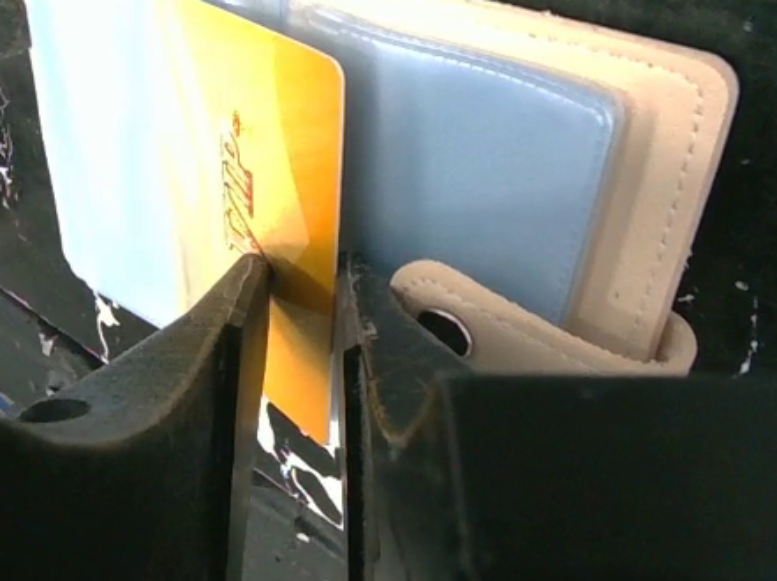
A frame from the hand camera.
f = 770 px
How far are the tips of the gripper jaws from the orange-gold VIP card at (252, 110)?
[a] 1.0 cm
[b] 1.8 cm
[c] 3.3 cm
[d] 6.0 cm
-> [c] 3.3 cm
